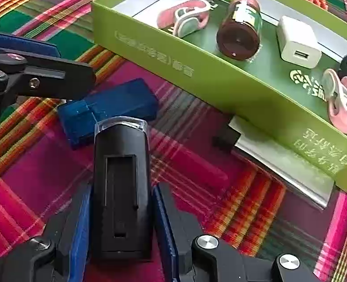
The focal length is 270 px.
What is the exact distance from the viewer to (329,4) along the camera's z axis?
0.30 metres

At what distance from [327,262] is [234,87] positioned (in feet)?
0.36

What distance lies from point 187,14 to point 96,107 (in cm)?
10.3

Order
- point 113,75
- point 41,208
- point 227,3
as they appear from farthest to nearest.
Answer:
point 227,3
point 113,75
point 41,208

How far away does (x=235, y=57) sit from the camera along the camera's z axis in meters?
0.19

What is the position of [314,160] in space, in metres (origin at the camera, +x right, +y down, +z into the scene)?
(0.082, 0.012, 0.144)

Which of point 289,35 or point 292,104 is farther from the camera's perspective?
point 289,35

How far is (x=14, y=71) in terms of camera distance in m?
0.08

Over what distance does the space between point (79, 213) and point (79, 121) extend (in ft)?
0.20

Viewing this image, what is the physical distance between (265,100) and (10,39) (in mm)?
137

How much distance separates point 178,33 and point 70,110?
0.10 metres

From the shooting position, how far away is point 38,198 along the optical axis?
0.401 feet

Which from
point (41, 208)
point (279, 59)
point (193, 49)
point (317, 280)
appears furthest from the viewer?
point (279, 59)

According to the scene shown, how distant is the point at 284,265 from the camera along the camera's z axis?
7.2 cm

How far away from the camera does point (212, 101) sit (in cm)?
16.1

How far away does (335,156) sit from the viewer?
0.436 ft

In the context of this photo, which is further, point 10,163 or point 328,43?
point 328,43

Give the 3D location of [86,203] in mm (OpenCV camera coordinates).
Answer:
(-33, 25, 101)

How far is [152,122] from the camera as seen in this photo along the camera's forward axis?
15.6 cm

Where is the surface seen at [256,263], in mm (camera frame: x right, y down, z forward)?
(28, 39, 79)

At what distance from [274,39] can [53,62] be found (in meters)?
0.19

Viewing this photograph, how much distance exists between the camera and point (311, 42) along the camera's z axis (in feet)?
0.62

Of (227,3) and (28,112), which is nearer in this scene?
(28,112)
